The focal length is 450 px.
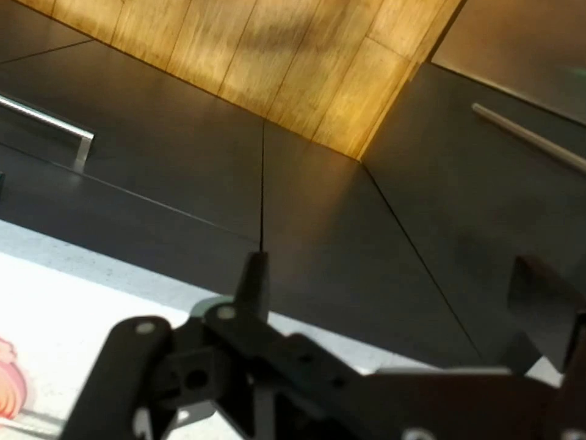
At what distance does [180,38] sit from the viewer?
109.7 cm

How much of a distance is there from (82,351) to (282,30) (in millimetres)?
947

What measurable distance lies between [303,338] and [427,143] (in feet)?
2.754

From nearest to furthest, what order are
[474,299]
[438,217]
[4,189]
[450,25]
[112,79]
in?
1. [4,189]
2. [474,299]
3. [438,217]
4. [112,79]
5. [450,25]

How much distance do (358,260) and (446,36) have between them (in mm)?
706

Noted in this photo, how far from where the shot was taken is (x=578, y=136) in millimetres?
501

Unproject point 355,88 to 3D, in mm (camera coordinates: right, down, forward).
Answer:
(163, -341, 1160)

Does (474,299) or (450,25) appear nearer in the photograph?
(474,299)

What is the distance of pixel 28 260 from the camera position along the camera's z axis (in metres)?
0.311

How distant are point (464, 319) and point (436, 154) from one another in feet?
1.180

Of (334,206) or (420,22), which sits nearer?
(334,206)

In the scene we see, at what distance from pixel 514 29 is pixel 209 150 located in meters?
0.555

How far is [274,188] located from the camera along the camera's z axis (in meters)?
0.715

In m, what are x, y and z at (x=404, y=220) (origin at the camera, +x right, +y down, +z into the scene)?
(0.207, 0.001, 0.825)

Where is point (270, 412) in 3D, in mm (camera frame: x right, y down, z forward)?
(-5, 42, 98)

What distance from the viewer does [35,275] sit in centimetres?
31.6

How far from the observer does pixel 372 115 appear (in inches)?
46.75

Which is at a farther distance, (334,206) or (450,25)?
(450,25)

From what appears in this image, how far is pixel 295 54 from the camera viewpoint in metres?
1.121

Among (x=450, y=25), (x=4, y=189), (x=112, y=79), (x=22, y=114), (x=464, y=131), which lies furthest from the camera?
(x=450, y=25)

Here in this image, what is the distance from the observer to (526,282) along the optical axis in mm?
147

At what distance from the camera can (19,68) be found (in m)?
0.665
